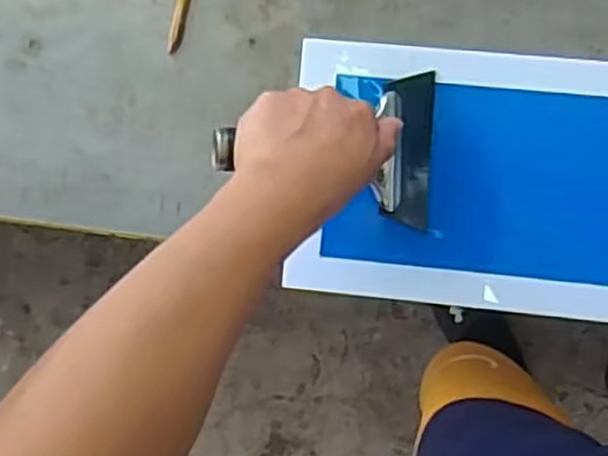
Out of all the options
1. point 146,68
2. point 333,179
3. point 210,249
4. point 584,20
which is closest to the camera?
point 210,249

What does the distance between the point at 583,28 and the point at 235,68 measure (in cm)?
27.4

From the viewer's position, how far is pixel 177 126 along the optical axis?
2.131 feet

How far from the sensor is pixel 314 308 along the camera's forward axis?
1.383m

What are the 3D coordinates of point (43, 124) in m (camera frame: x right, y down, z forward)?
(-0.215, -0.085, 0.659)

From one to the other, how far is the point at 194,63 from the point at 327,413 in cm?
89.8

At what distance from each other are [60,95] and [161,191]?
115mm

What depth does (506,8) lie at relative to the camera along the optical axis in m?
0.594

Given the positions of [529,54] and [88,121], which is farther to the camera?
[88,121]

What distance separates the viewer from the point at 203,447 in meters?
1.443

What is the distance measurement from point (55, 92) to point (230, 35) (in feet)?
0.504

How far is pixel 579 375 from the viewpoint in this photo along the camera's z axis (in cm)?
132.6

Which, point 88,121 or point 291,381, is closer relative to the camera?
point 88,121

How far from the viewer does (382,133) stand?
0.546 metres

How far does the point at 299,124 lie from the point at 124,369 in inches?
8.61

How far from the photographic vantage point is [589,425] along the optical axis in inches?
52.44

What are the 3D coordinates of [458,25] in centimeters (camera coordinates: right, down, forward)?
(12.0, -15.7, 60.2)

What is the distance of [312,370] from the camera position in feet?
4.565

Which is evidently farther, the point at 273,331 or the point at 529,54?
the point at 273,331

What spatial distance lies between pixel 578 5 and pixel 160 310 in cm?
40.6

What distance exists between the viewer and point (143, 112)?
0.652 metres

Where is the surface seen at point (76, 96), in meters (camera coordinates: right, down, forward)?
(-0.187, -0.109, 0.655)

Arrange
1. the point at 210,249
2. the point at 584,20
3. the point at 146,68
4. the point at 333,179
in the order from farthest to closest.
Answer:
the point at 146,68, the point at 584,20, the point at 333,179, the point at 210,249
